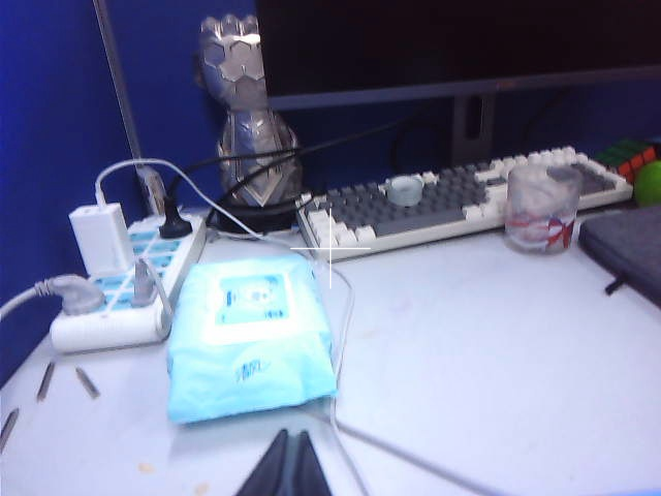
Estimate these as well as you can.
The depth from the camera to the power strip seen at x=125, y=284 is 0.469m.
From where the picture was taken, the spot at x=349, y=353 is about 0.405m away.
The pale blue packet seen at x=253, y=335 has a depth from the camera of 0.350m.
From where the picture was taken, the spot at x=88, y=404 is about 0.372m away.
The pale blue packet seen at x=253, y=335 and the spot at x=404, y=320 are 0.156m apart.
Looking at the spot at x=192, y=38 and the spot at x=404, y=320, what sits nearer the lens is the spot at x=404, y=320.
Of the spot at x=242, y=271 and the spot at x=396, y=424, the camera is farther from the spot at x=242, y=271.
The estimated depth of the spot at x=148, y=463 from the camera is 0.316m.
